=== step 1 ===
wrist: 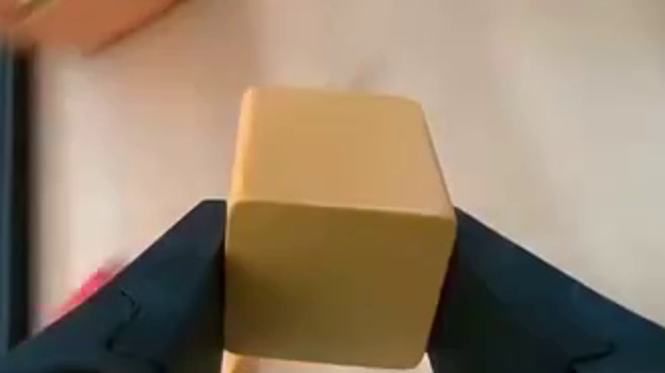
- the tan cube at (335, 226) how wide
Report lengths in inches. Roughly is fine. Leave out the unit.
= 1
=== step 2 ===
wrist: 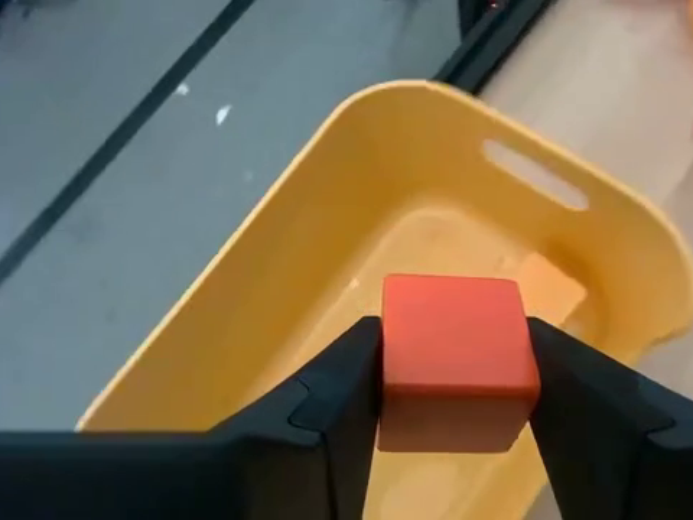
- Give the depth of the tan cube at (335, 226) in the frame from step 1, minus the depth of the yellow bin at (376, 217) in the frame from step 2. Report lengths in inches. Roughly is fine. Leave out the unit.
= -6
